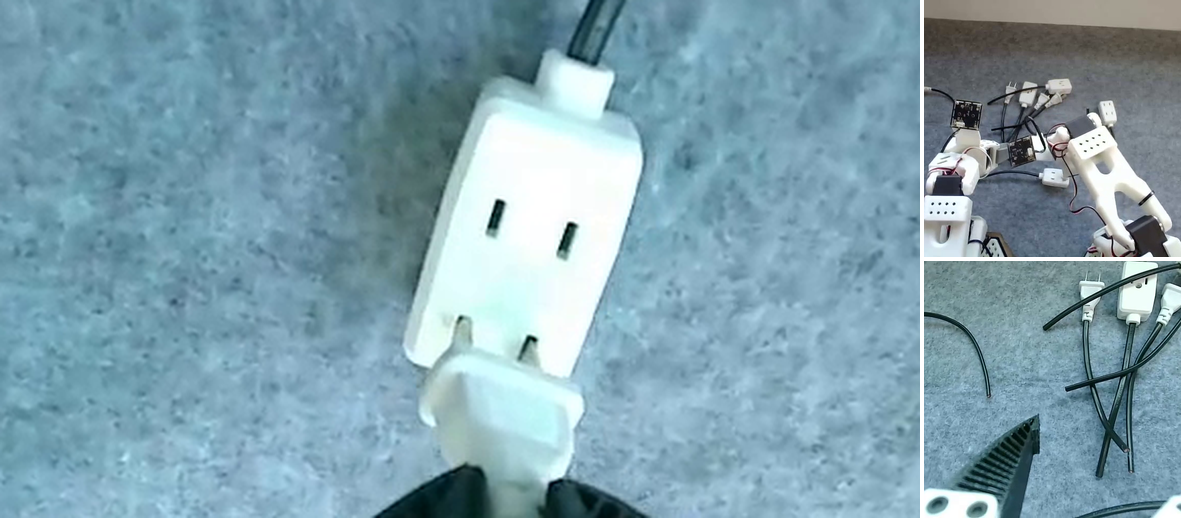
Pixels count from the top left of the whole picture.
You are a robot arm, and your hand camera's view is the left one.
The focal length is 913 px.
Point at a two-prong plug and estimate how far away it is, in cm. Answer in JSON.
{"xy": [502, 417], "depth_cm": 13.3}
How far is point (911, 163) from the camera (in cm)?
16.5
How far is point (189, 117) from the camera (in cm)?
15.3
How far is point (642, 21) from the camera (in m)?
0.152
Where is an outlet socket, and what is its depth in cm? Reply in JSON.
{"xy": [525, 243], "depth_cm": 14.6}
